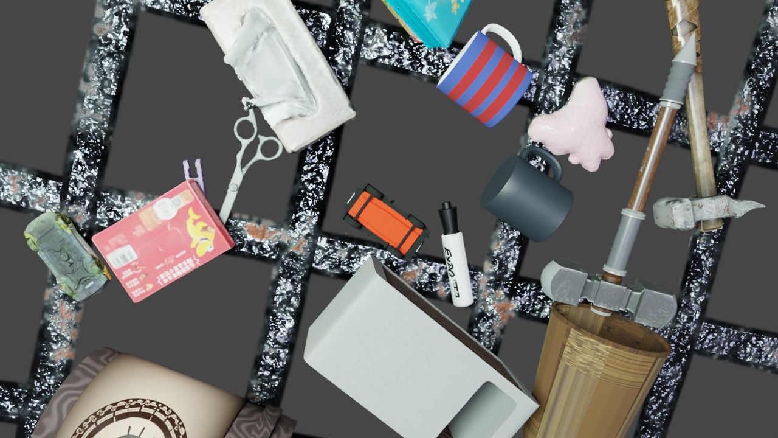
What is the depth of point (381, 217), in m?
0.62
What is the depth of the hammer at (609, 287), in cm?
62.7
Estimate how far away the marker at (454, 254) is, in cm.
66.4
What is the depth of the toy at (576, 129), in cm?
64.3
